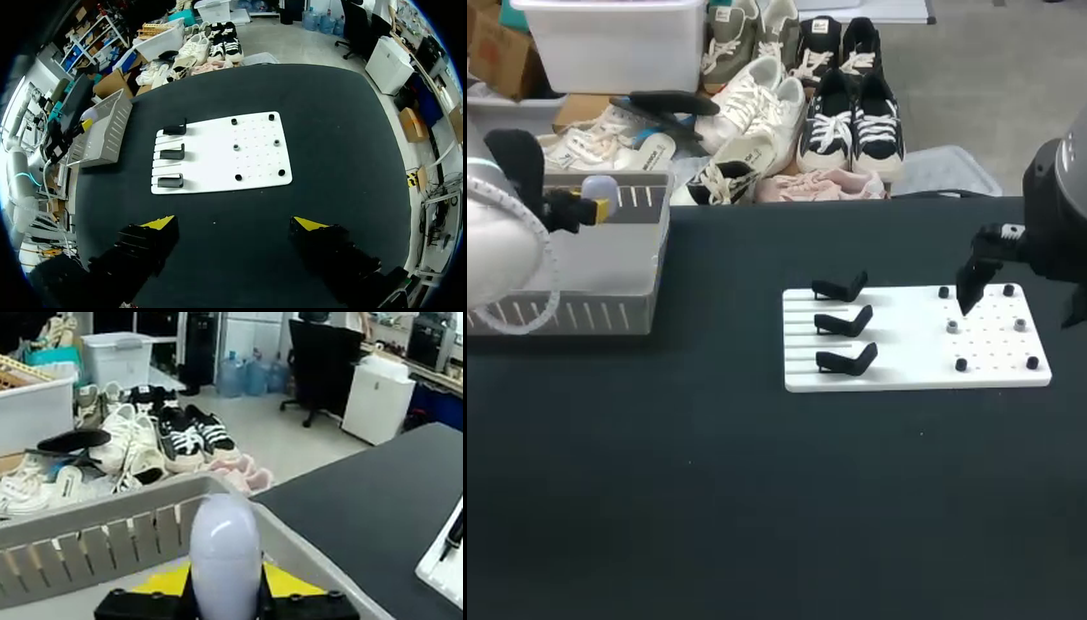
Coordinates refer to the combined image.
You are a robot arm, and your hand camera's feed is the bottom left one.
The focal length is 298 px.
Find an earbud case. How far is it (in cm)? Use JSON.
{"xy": [225, 561], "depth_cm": 9.4}
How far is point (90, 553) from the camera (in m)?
0.20
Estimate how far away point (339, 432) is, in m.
2.60
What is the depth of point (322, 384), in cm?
242.6
